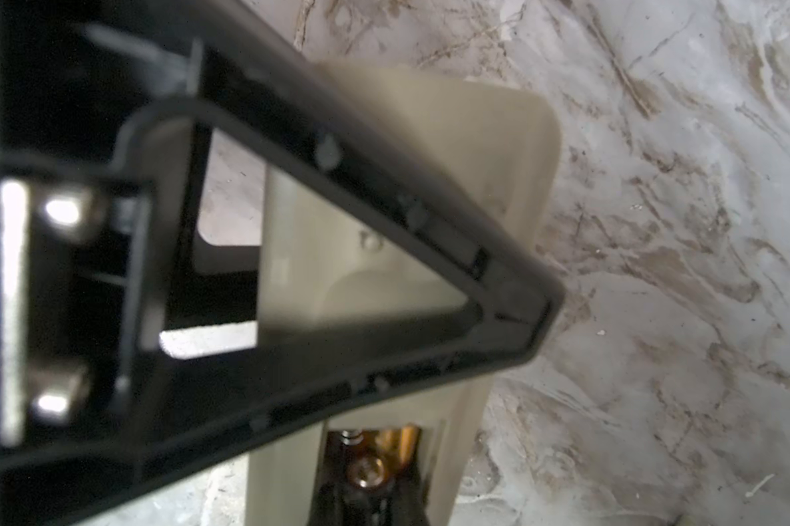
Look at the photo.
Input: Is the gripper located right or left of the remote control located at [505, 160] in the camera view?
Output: Left
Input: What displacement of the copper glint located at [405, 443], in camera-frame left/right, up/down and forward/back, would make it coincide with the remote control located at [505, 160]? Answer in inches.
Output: Right 1 inch; up 2 inches; back 1 inch
